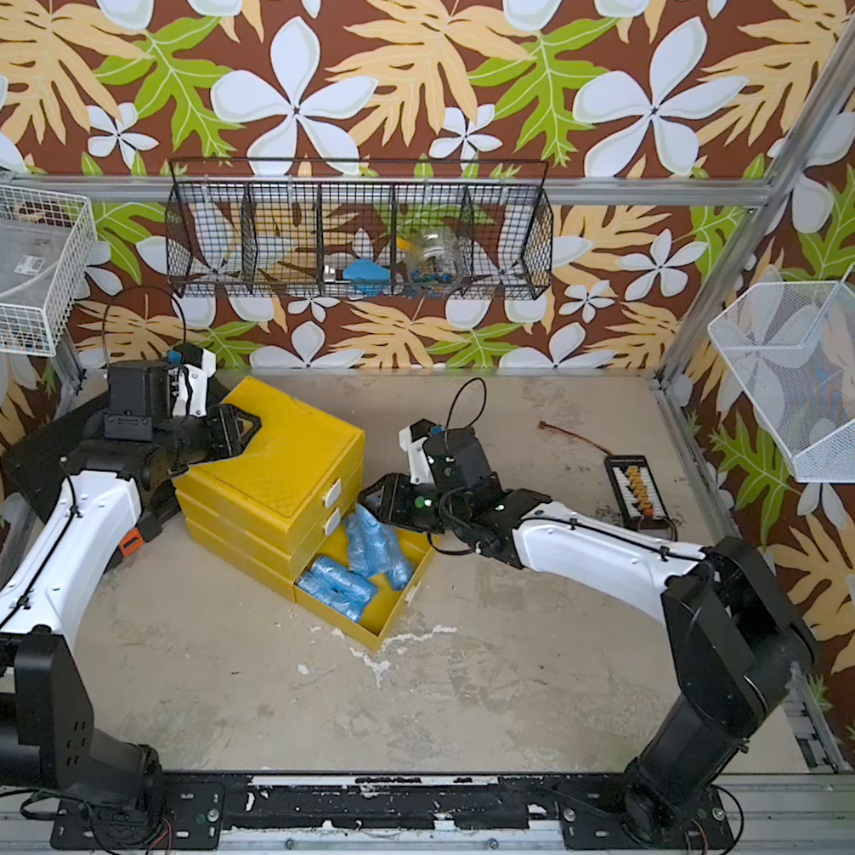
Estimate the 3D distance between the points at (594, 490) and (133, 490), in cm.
80.1
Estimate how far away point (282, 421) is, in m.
0.87
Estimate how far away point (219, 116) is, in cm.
88.4
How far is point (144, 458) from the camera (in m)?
0.61
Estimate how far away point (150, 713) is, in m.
0.84
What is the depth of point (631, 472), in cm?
106.3
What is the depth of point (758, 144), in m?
0.92
